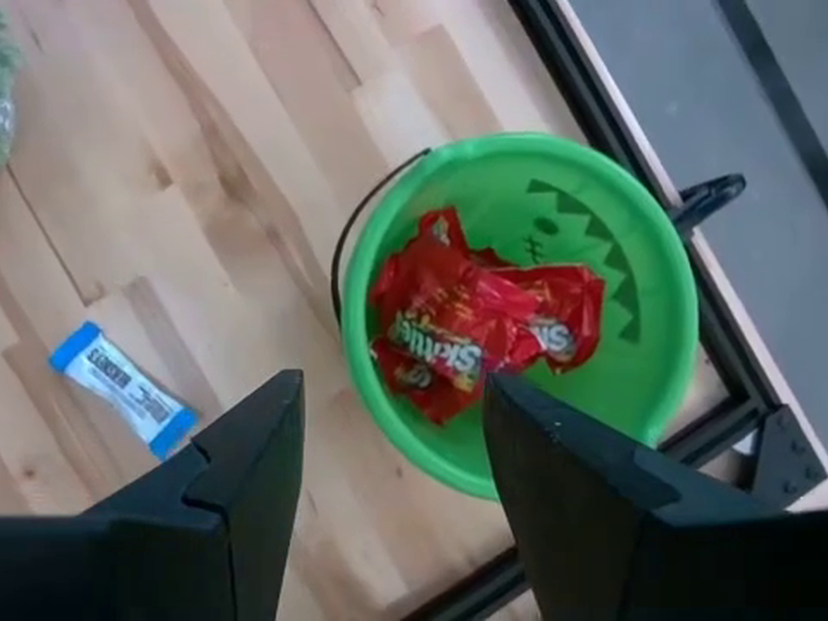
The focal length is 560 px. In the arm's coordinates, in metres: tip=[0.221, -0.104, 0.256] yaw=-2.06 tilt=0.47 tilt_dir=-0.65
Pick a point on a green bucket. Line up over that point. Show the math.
Green bucket: pixel (552, 206)
Spot straight below the gripper: (354, 382)
Offset right in the image ≈ 0.109 m
Offset up in the image ≈ 0.092 m
Image right, in the arm's axes = (cos(yaw), sin(yaw)) = (cos(-2.06), sin(-2.06)) = (-0.470, -0.883)
Image up, in the arm's axes = (-sin(yaw), cos(yaw)) = (0.883, -0.470)
Move = offset right × image right + offset up × image up = 0.109 × (-0.470, -0.883) + 0.092 × (0.883, -0.470) = (0.030, -0.139) m
Goal = tip + move = (0.221, -0.104) + (0.030, -0.139) = (0.251, -0.243) m
Distance to move = √(0.030² + (-0.139)²) = 0.142 m
Lined up before the move (within 0.02 m)? 0.142 ≥ 0.02, so no
